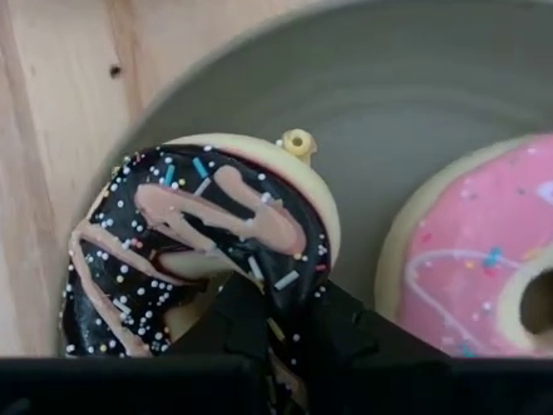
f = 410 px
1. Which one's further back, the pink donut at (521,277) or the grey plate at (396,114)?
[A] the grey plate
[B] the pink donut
A
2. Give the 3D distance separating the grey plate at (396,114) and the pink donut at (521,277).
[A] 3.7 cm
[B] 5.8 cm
B
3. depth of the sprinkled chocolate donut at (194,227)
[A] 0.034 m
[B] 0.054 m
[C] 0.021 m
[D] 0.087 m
D
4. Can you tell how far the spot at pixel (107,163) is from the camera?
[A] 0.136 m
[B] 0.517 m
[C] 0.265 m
A
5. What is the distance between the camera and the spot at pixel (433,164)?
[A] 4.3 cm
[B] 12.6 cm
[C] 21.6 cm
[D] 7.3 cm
B
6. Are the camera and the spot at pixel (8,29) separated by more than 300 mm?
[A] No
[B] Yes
A
